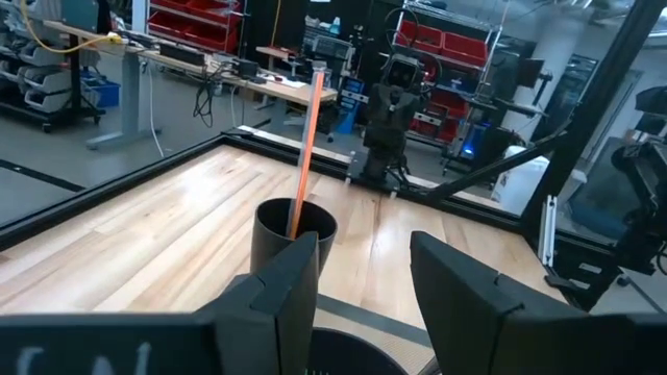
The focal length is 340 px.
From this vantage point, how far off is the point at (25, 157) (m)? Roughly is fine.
I'd say 2.28 metres.
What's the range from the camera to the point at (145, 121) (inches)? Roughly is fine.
I'd say 124 inches.
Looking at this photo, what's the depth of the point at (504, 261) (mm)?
I'd say 623 millimetres.
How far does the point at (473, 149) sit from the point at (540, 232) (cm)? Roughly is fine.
About 346 centimetres, straight-line.
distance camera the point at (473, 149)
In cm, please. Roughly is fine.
Somewhere near 392 centimetres.
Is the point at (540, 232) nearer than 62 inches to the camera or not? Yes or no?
yes
